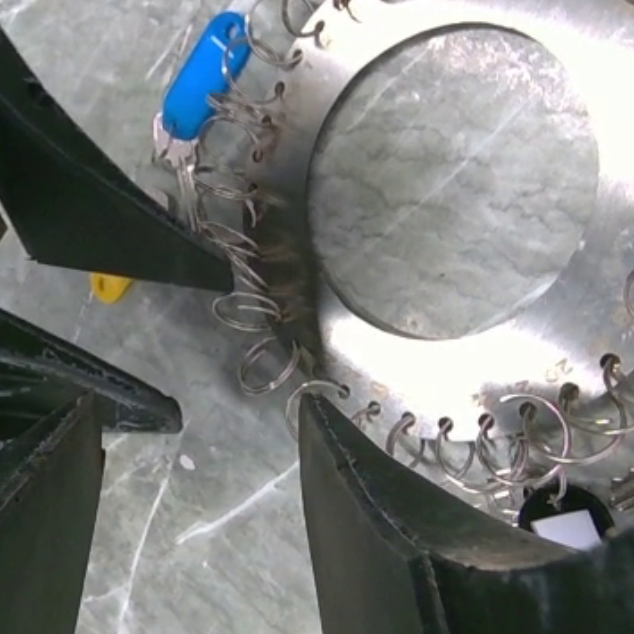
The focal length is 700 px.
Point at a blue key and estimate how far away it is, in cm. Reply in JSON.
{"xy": [186, 109], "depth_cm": 25.5}
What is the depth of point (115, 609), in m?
0.30
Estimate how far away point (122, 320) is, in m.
0.29
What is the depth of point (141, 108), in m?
0.28
